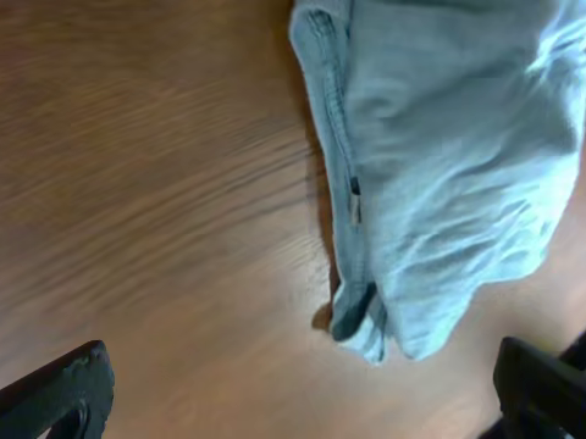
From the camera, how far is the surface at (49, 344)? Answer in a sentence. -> That's 6.2 inches.
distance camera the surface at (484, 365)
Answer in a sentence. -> It's roughly 13.4 inches from the lens.
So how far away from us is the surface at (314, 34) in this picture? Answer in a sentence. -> That's 6.7 inches.
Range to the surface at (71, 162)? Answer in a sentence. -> I'd say 5.7 inches.
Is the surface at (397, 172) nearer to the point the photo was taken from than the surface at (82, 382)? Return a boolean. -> False
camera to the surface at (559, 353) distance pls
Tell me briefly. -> Roughly 16.5 inches.
